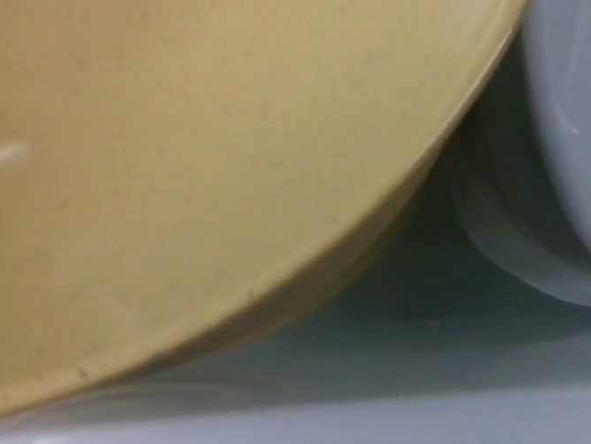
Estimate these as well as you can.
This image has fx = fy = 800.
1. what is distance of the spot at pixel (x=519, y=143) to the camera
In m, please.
approx. 0.222 meters
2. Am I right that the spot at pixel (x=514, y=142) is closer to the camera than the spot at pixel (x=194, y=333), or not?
nope
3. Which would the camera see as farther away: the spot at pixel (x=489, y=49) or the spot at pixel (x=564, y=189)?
the spot at pixel (x=564, y=189)
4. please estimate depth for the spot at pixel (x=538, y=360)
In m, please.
approx. 0.197 meters
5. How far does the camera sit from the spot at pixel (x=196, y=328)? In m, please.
approx. 0.124 meters
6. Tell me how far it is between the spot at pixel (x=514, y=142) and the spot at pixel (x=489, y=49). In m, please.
approx. 0.101 meters
